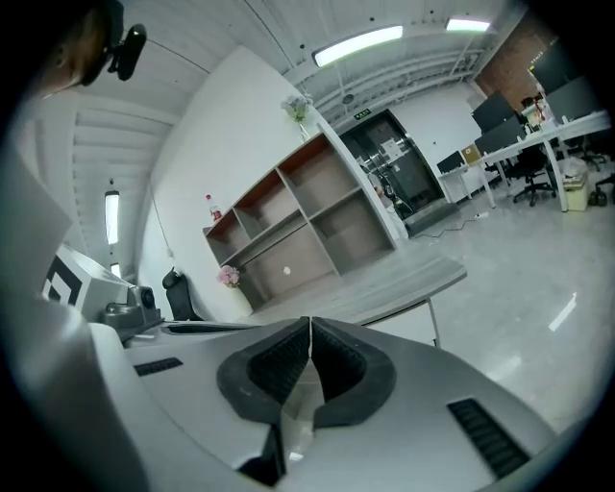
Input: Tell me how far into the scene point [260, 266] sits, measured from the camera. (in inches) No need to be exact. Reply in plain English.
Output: The z-distance from the camera to point [260, 266] is 35 inches.
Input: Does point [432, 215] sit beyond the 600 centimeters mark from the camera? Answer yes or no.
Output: no
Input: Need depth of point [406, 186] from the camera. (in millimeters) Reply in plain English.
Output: The camera sees point [406, 186] at a depth of 2772 millimeters.
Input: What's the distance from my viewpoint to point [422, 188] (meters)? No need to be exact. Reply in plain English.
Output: The camera is separated from point [422, 188] by 2.66 meters.
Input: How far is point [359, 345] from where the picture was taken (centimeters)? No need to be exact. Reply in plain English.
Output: From where the picture was taken, point [359, 345] is about 6 centimeters away.
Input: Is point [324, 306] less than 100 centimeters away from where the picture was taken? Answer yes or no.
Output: yes
